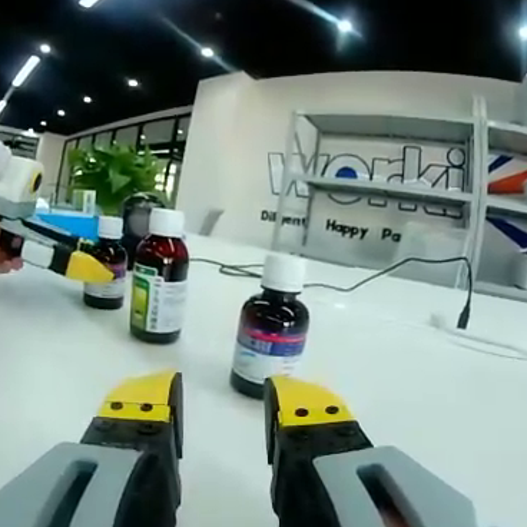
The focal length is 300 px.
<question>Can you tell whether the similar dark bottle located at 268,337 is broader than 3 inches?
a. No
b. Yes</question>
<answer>a.</answer>
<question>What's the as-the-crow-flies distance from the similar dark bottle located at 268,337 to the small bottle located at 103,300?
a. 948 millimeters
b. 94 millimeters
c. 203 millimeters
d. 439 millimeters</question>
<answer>c.</answer>
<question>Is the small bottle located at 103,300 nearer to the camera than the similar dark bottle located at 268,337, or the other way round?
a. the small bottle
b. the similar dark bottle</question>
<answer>b.</answer>
